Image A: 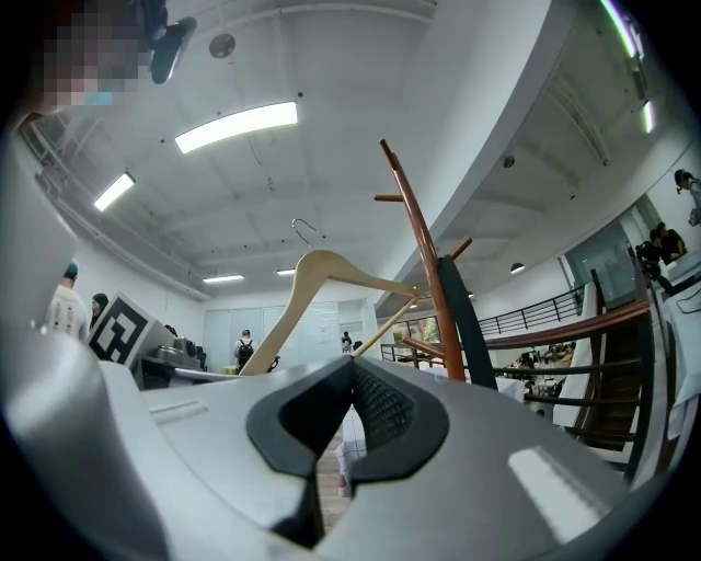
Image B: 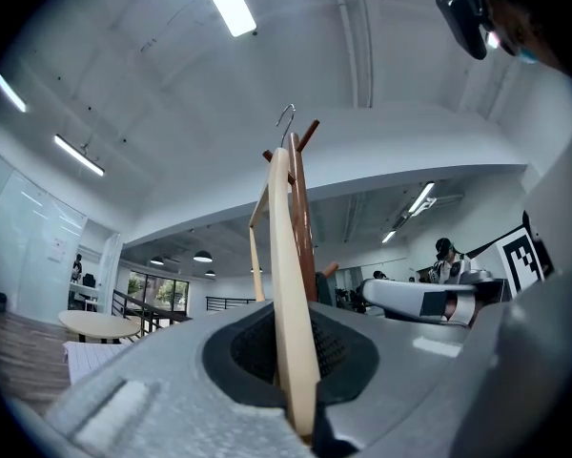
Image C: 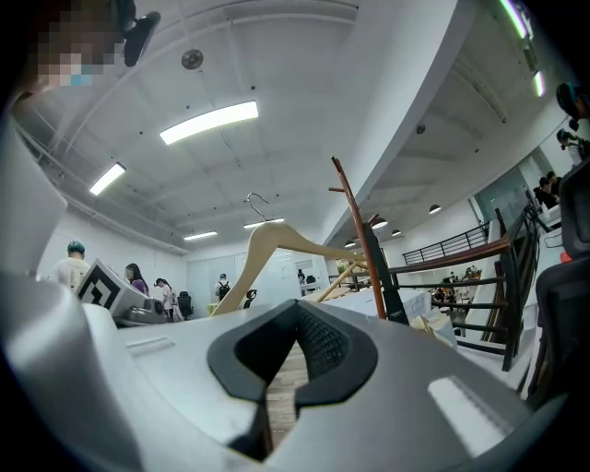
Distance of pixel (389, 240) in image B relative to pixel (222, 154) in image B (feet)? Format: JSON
{"estimate_ft": 22.2}
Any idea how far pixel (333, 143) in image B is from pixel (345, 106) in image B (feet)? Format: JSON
{"estimate_ft": 2.9}
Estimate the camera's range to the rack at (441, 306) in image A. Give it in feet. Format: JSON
{"estimate_ft": 0.9}
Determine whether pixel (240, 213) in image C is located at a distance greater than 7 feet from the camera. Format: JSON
{"estimate": true}
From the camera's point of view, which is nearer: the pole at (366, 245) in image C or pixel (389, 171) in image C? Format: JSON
{"estimate": "pole at (366, 245) in image C"}
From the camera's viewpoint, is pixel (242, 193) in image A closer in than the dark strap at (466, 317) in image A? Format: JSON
{"estimate": false}
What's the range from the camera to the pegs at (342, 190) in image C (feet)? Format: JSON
{"estimate_ft": 2.2}
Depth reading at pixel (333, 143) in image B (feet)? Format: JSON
{"estimate_ft": 4.7}
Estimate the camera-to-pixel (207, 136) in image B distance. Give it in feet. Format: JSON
{"estimate_ft": 6.8}
